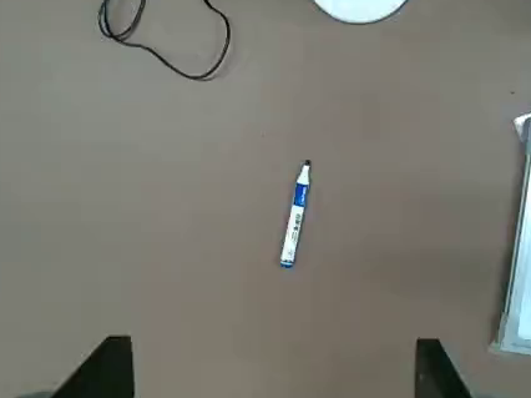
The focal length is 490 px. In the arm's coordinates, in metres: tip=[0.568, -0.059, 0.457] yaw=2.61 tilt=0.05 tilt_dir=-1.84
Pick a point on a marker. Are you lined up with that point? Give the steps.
Marker: at (302, 185)
Going straight down, the gripper lands at: (306, 199)
Error right in the picture ≈ -0.005 m
Error up in the picture ≈ 0.018 m
Picture right, in the arm's axes = (cos(yaw), sin(yaw)) = (cos(2.61), sin(2.61)) = (-0.862, 0.507)
Picture up, in the arm's axes = (-sin(yaw), cos(yaw)) = (-0.507, -0.862)
Move = error right · picture right + error up · picture up = -0.005 · (-0.862, 0.507) + 0.018 · (-0.507, -0.862) = (-0.005, -0.018) m
Goal = tip + move = (0.568, -0.059) + (-0.005, -0.018) = (0.563, -0.077) m
Distance to move = √((-0.005)² + (-0.018)²) = 0.019 m
Lined up (within 0.02 m)? 0.019 < 0.02, so yes
